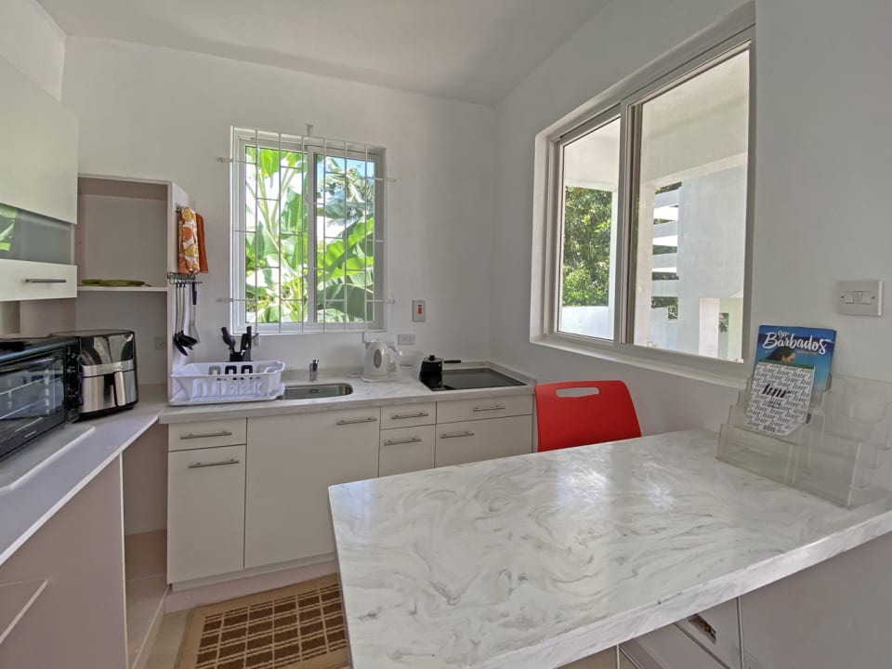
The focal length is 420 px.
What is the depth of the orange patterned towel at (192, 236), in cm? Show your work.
Edges: (191, 208), (191, 275)
Physical size ≈ 30.1 cm
Size in pixels = 275 - 208 = 67 px
Depth = focal length × physical size / size in pixels = 420 × 30.1 / 67 = 188.7 cm
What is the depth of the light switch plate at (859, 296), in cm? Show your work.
Edges: (835, 298), (882, 298)
Physical size ≈ 11.6 cm
Size in pixels = 882 - 835 = 47 px
Depth = focal length × physical size / size in pixels = 420 × 11.6 / 47 = 103.7 cm
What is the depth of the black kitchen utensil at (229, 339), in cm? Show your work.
Edges: (221, 327), (235, 352)
Physical size ≈ 14.3 cm
Size in pixels = √((235 - 221)² + (352 - 327)²) = 29 px
Depth = focal length × physical size / size in pixels = 420 × 14.3 / 29 = 207.1 cm
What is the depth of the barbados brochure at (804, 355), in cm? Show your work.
Edges: (755, 359), (833, 359)
Physical size ≈ 21.2 cm
Size in pixels = 833 - 755 = 78 px
Depth = focal length × physical size / size in pixels = 420 × 21.2 / 78 = 114.2 cm
